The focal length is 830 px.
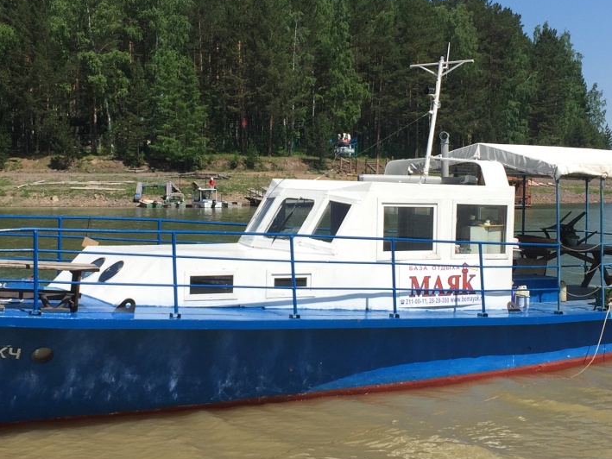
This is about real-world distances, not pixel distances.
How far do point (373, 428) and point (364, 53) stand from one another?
206ft

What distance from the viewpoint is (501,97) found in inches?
3071

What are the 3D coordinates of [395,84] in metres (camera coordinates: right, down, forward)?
(7.66, -12.44, 69.88)

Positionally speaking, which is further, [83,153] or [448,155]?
[83,153]

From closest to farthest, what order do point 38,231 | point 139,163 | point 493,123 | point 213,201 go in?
point 38,231 < point 213,201 < point 139,163 < point 493,123

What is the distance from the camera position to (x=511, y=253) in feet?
41.6

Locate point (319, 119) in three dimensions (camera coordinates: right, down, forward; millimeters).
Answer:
(1106, -8829, 65573)

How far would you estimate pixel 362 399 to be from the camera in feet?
36.4

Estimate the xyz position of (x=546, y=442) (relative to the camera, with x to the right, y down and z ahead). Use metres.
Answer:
(2.84, 2.50, 9.95)

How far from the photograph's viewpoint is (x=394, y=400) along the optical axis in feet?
36.5

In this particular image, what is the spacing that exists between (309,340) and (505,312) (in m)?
3.37

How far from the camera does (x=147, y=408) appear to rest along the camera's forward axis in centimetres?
990

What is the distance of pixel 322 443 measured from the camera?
9575mm

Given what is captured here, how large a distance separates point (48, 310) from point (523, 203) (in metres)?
9.02

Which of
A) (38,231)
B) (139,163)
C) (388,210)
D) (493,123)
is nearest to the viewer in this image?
(38,231)

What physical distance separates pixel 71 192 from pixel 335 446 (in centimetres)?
4547

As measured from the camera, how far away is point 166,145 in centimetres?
5915

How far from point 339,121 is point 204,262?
2256 inches

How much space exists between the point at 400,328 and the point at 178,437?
3299 millimetres

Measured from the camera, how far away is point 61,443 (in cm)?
921

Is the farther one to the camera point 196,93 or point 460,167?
point 196,93

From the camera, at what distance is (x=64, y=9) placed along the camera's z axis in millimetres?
62881
